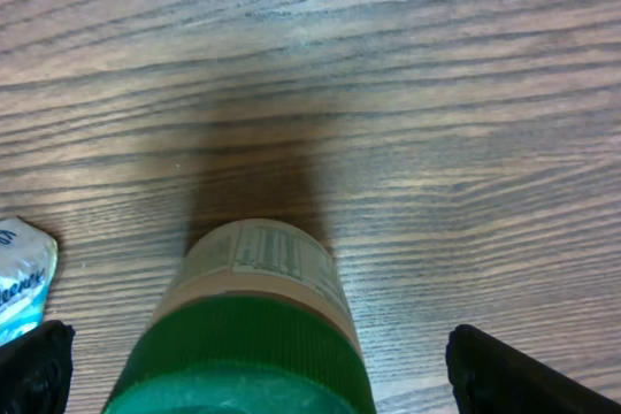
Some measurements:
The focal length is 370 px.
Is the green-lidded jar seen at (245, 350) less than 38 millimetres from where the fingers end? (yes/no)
Yes
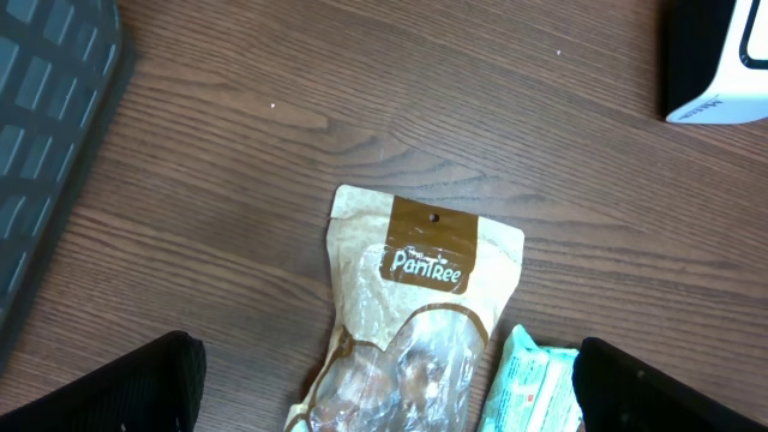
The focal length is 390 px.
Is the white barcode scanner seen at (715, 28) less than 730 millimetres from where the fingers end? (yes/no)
Yes
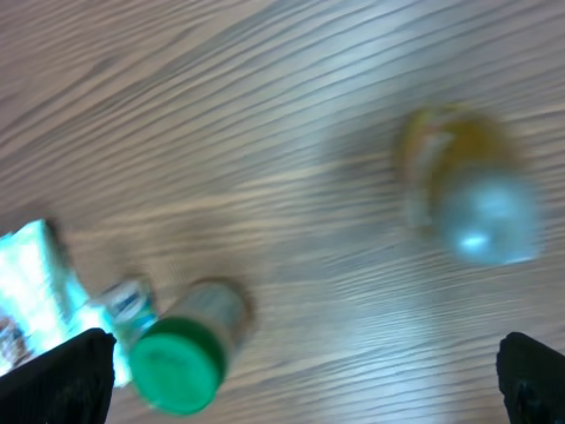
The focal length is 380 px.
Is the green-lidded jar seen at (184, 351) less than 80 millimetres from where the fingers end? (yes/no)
No
